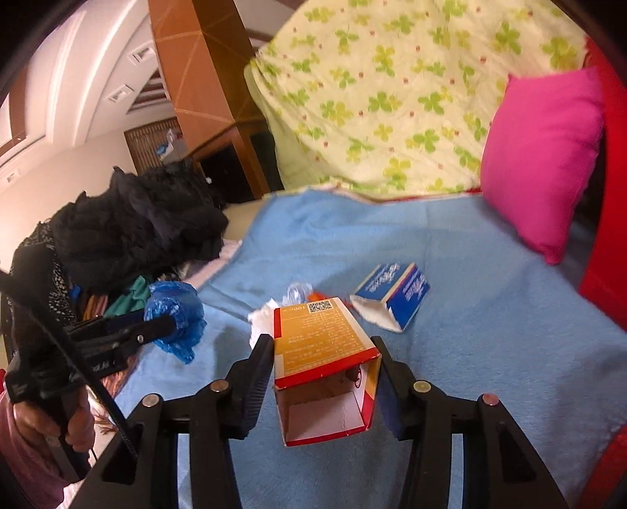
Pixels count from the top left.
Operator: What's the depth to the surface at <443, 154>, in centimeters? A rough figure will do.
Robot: around 65 centimeters
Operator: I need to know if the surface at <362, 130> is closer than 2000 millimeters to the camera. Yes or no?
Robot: yes
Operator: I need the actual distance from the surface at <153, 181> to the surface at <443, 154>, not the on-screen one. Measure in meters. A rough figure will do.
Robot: around 1.03 meters
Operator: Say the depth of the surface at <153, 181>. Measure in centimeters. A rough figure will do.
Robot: around 68 centimeters
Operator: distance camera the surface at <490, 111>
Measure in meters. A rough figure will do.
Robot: around 0.45 meters
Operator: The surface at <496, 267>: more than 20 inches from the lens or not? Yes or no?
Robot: no
